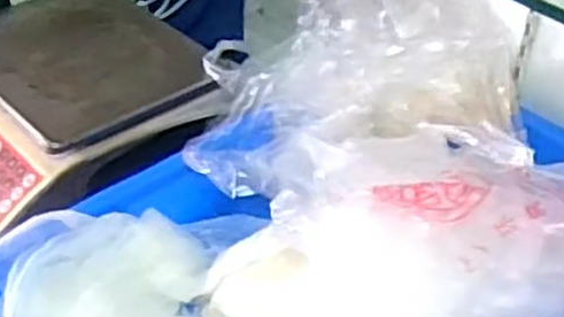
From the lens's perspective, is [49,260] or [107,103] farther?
[107,103]

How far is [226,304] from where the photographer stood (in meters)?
0.71

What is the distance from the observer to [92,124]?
0.80 meters

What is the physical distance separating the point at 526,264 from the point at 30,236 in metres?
0.40

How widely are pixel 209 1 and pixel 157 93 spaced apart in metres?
0.25

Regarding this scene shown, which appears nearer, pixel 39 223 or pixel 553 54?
pixel 39 223

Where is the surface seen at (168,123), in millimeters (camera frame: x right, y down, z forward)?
(-115, -35, 837)

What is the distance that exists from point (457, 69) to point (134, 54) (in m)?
0.33

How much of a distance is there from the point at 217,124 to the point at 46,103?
0.568ft

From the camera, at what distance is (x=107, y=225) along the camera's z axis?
2.396ft

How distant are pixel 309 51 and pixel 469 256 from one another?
0.26 metres

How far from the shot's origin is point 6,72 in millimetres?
868

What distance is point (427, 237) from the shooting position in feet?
2.11

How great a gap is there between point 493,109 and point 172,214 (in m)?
0.32

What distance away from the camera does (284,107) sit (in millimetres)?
800

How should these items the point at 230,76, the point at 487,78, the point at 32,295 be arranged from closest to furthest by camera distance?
the point at 32,295
the point at 487,78
the point at 230,76

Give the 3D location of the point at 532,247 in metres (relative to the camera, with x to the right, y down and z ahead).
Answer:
(0.187, 0.067, 0.614)

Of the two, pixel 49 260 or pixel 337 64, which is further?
pixel 337 64

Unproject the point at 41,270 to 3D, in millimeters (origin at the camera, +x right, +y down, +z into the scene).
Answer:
(-203, 94, 685)

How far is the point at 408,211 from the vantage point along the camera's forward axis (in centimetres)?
63.8

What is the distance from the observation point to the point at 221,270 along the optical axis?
0.72m

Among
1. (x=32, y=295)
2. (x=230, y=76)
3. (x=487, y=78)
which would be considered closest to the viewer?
(x=32, y=295)

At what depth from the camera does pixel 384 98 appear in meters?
0.78
